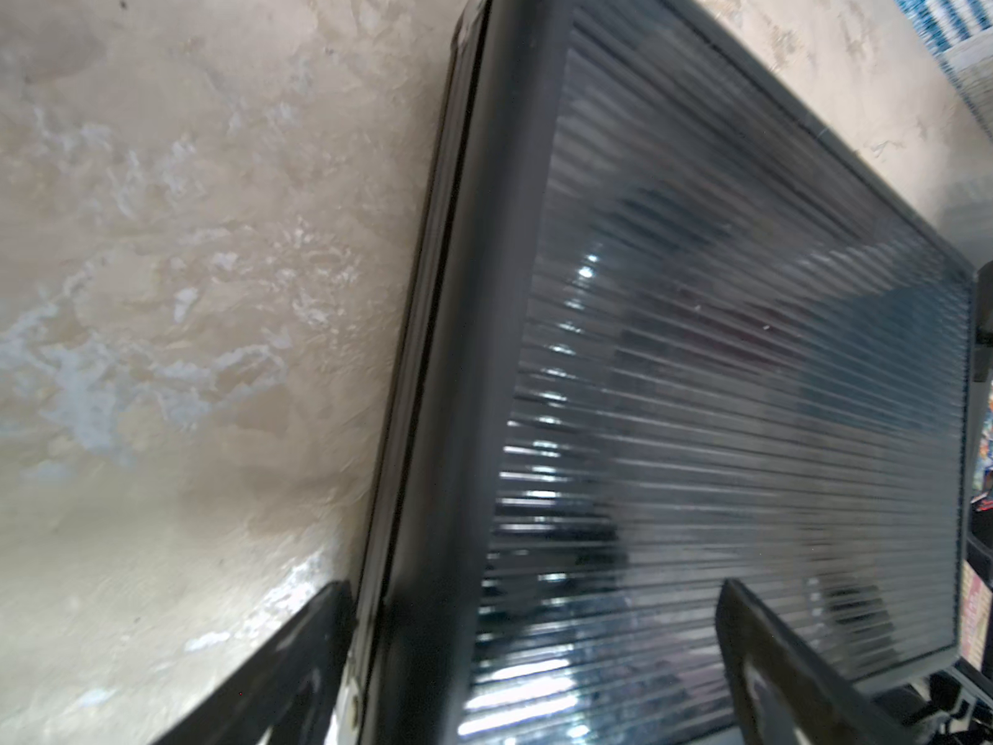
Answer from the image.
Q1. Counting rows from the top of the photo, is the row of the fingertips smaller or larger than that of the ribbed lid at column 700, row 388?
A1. larger

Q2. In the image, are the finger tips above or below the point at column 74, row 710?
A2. above

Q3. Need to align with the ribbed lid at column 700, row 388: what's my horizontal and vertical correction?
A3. right: 49 mm, up: 25 mm

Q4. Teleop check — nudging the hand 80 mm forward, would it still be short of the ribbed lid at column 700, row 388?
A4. no

